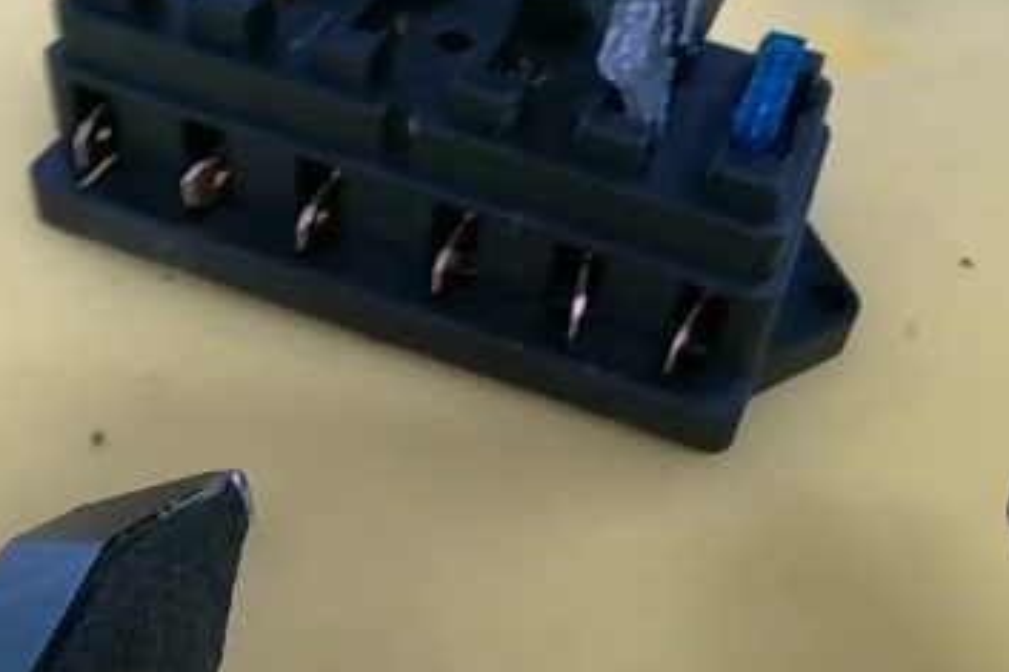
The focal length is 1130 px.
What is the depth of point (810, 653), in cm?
11.9
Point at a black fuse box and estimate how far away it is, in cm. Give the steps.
Location: (355, 130)
Endpoints: (60, 36), (840, 272)
Span in the image = sqrt((840 - 60)**2 + (272 - 36)**2) = 815 px
True span ~ 10.3 cm
Depth = focal length * true span / span in the image = 1130 * 10.3 / 815 = 14.3 cm
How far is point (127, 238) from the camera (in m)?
0.15
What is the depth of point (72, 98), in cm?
14.1
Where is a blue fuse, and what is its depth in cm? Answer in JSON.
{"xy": [761, 110], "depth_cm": 12.0}
